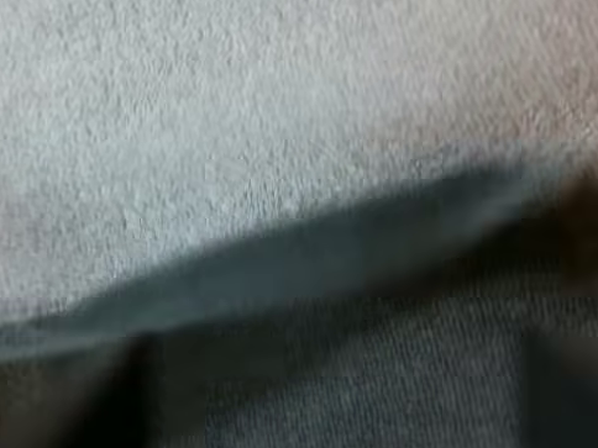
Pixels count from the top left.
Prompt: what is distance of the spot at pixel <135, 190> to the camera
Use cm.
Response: Its depth is about 29 cm.

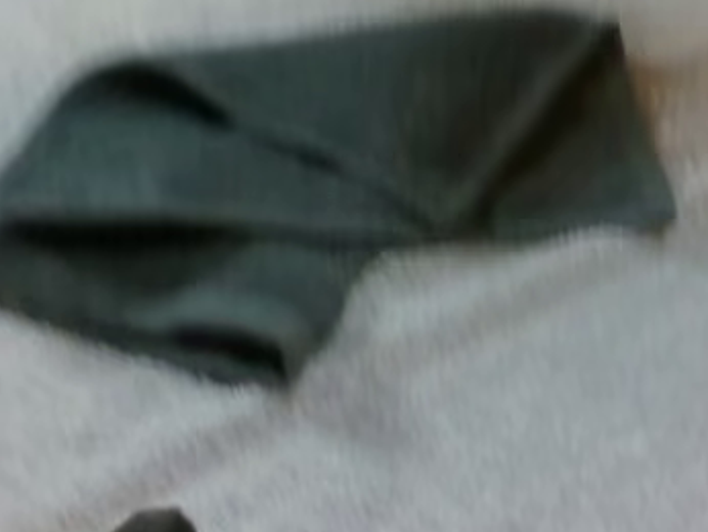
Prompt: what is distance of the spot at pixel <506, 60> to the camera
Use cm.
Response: Its depth is about 56 cm.

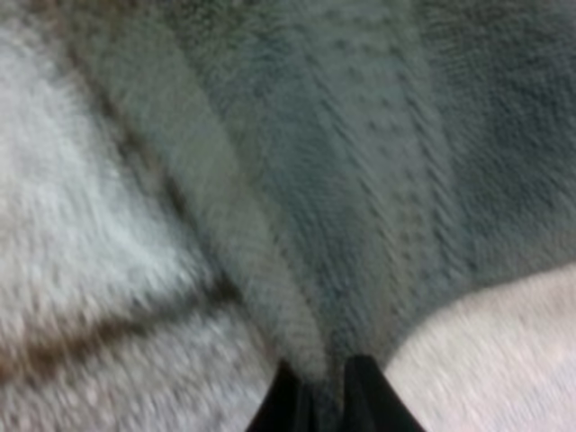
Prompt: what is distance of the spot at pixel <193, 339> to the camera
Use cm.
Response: Its depth is about 9 cm.

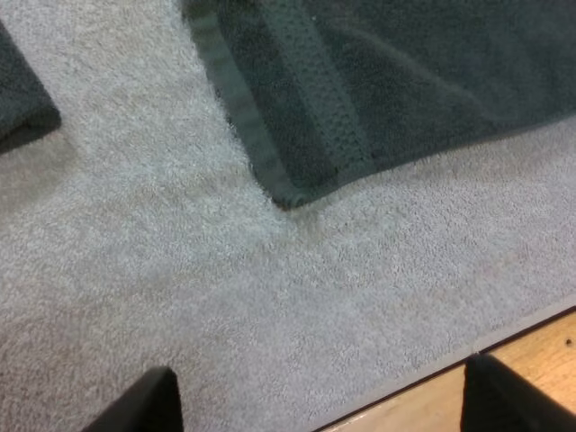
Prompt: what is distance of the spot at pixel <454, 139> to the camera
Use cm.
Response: Its depth is about 35 cm.

